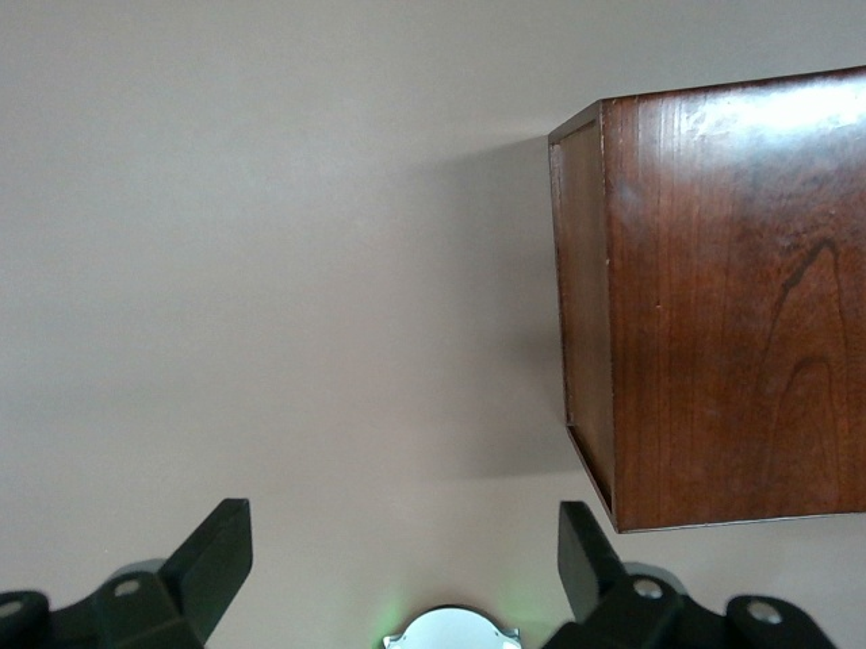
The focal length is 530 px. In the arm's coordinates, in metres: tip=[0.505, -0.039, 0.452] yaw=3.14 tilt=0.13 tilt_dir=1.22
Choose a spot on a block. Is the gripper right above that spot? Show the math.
Block: pixel (711, 203)
Where the gripper would land: (444, 303)
Error right in the picture ≈ 0.199 m
Error up in the picture ≈ 0.102 m
Picture right, in the arm's axes = (cos(yaw), sin(yaw)) = (cos(3.14), sin(3.14)) = (-1.000, 0.002)
Picture up, in the arm's axes = (-sin(yaw), cos(yaw)) = (-0.002, -1.000)
Move = error right * picture right + error up * picture up = 0.199 * (-1.000, 0.002) + 0.102 * (-0.002, -1.000) = (-0.199, -0.102) m
Target = tip + move = (0.505, -0.039) + (-0.199, -0.102) = (0.306, -0.141) m
Length of the move = sqrt((-0.199)^2 + (-0.102)^2) = 0.224 m
Lined up (within 0.02 m)? 0.224 >= 0.02, so no
